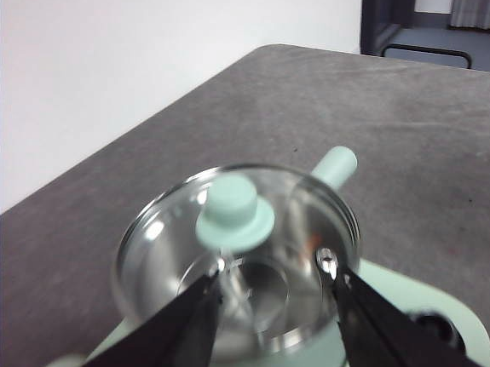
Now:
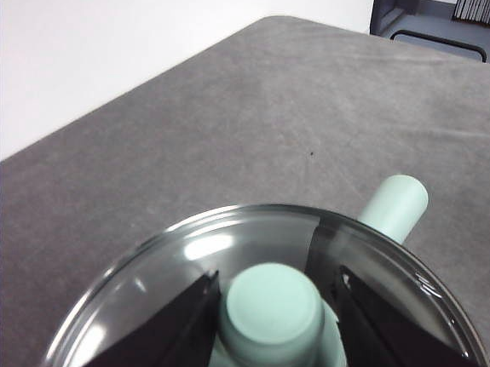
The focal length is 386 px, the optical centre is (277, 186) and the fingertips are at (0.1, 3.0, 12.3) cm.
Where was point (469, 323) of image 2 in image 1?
[353, 217]
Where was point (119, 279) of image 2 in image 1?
[158, 208]
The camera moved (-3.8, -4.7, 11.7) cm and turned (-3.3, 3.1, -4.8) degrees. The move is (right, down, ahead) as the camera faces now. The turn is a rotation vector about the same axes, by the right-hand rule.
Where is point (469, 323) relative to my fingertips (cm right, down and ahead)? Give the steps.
Same point in image 1: (353, 217)
Lens distortion: small
With the camera's turn undone = (353, 217) rotated by (3.3, -3.1, 4.8) degrees = (329, 200)
Disparity in x = 329 - 469 = -140 px
Pixels from centre = 329 - 277 = 52 px
Depth = (focal length × move right - pixels from centre × move ahead) / disparity = (386 × (-3.8) - 52 × 11.7) / (-140) = (-1466.8 - 608.4) / (-140) = -2075.2 / (-140) = 14.8 cm
Right of the camera = (x - centre x) × depth / focal length = (469 - 277) × 14.8 / 386 = 7.4 cm
Down from the camera = (y - centre y) × depth / focal length = (323 - 186) × 14.8 / 386 = 5.3 cm
Offset = (right, down, depth) - fingertips = (7.4, 5.3, 14.8) - (0.1, 3.0, 12.3) = (7.3, 2.3, 2.5) cm
Between the fingers? no
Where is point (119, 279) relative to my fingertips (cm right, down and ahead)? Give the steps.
Same point in image 1: (158, 208)
Lens distortion: small
With the camera's turn undone = (158, 208) rotated by (3.3, -3.1, 4.8) degrees = (134, 175)
Disparity in y = 175 - 279 = -104 px
Pixels from centre = 175 - 186 = -11 px
Depth = (focal length × move down - pixels from centre × move ahead) / disparity = (386 × (-4.7) - (-11) × 11.7) / (-104) = (-1814.2 - (-128.7)) / (-104) = -1685.5 / (-104) = 16.2 cm
Right of the camera = (x - centre x) × depth / focal length = (119 - 277) × 16.2 / 386 = -6.6 cm
Down from the camera = (y - centre y) × depth / focal length = (279 - 186) × 16.2 / 386 = 3.9 cm
Offset = (right, down, depth) - fingertips = (-6.6, 3.9, 16.2) - (0.1, 3.0, 12.3) = (-6.7, 0.9, 3.9) cm
Between the fingers? no
